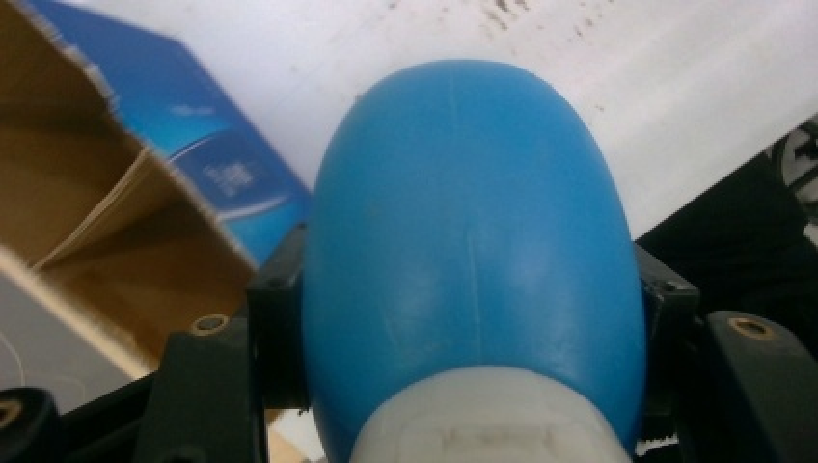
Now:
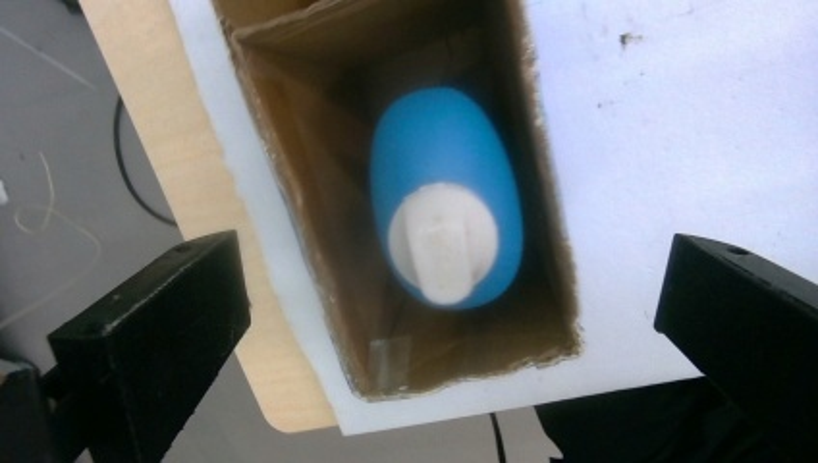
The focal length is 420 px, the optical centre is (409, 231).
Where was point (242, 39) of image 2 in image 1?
[37, 268]
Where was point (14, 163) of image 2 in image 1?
out of view
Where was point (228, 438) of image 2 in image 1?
out of view
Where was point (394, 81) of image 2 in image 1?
hidden
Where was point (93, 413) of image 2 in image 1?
on the gripper
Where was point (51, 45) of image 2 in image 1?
out of view
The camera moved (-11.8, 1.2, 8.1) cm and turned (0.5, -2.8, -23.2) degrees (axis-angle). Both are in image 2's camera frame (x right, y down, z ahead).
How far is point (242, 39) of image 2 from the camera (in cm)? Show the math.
Same point in image 1: (37, 268)
Lens distortion: small
Without the rotation = (37, 268) rotated by (-0.5, 2.8, 23.2) degrees = (86, 131)
Disparity in x = 86 - 242 = -156 px
Pixels from centre = 86 - 409 = -323 px
Depth = (focal length × move right - pixels from centre × move ahead) / disparity = (420 × (-11.8) - (-323) × 8.1) / (-156) = (-4956 - (-2616.3)) / (-156) = -2339.7 / (-156) = 15.0 cm
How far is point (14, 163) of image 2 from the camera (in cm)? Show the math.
Same point in image 1: out of view, so can't triangulate
Depth by eye ≈ 116.2 cm
